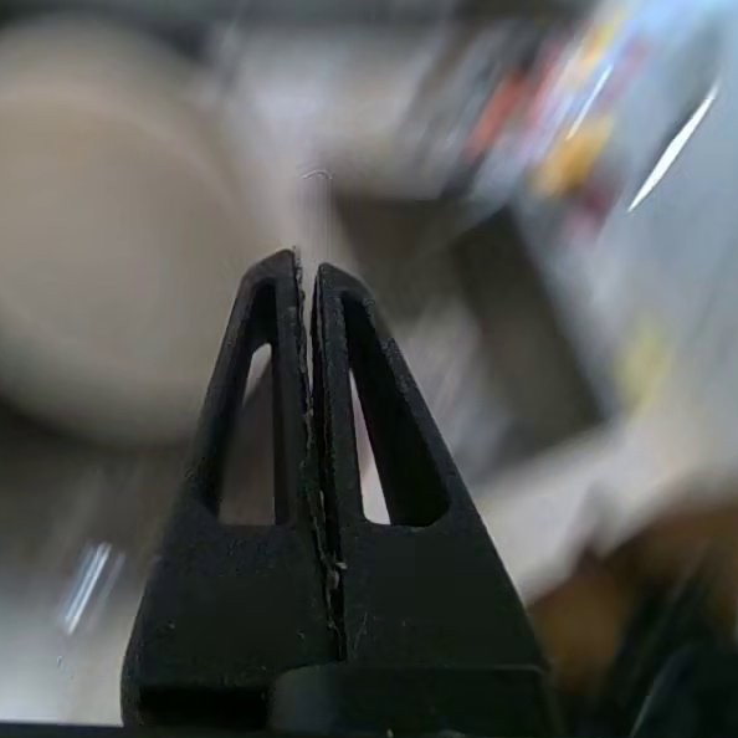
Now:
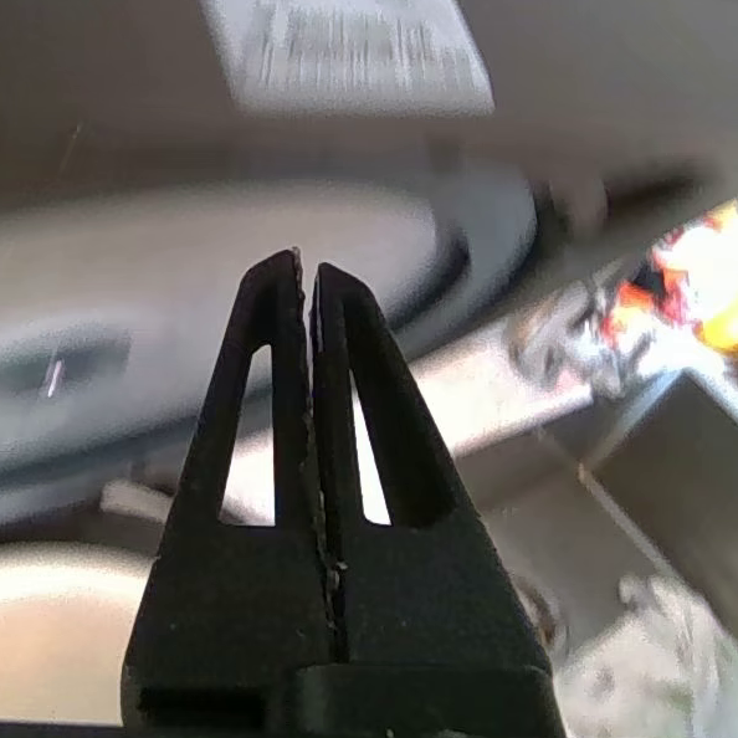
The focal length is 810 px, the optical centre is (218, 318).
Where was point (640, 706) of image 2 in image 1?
hidden
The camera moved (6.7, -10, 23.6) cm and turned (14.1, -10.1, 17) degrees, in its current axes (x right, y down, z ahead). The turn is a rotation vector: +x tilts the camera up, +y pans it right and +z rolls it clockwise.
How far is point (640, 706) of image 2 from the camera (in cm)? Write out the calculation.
Same point in image 1: hidden, so can't triangulate
Estimated depth: about 81.8 cm
